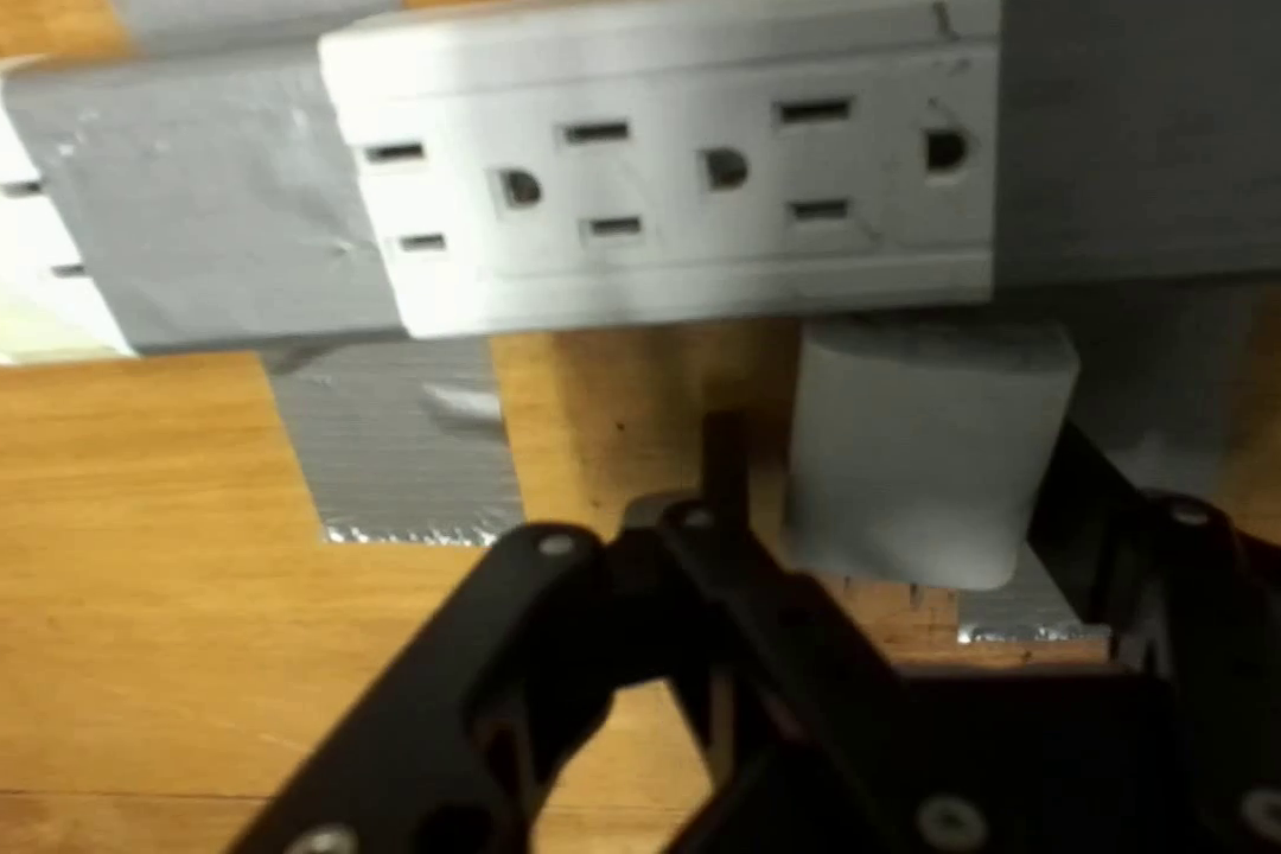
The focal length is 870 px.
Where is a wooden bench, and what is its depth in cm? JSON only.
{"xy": [157, 664], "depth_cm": 22.5}
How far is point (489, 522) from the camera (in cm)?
18.8
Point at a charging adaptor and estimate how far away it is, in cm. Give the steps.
Location: (936, 463)
Opposite edges: (792, 434), (1049, 463)
Span in pixels = sqrt((1049 - 792)^2 + (463 - 434)^2) = 259 px
Actual span ≈ 4.0 cm
Distance = focal length * actual span / span in pixels = 870 * 4.0 / 259 = 13.4 cm
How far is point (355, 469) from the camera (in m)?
0.183
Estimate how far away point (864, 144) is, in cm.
11.1
